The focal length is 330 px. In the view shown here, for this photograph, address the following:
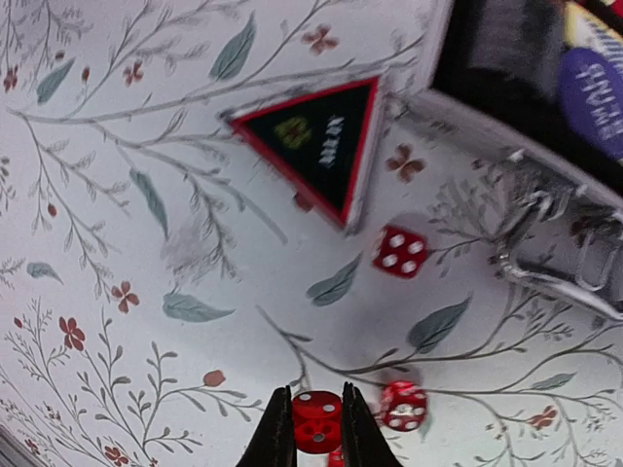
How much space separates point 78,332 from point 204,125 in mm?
121

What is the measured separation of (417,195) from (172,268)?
0.336 feet

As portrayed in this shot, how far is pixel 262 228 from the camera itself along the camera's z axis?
0.126 meters

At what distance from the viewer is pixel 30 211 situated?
134 mm

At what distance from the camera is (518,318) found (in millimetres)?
121

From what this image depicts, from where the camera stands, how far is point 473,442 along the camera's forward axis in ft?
0.409

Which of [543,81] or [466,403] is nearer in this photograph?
[543,81]

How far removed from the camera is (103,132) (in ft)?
0.424

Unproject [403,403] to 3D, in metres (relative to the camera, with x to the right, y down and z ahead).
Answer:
(0.034, 0.065, 0.111)

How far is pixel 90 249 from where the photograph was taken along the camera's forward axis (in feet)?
0.432

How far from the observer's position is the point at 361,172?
4.72 inches

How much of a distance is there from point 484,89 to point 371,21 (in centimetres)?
6.3

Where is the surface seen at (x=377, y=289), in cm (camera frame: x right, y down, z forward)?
(2.4, 2.2, 12.5)

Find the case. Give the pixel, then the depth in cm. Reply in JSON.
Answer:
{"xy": [545, 264], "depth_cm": 11.9}

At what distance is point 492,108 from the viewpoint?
0.285 feet

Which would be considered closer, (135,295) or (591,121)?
(591,121)

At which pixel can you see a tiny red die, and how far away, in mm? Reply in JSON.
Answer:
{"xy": [318, 423], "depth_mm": 73}

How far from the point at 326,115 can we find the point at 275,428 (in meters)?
0.104

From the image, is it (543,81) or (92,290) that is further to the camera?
(92,290)
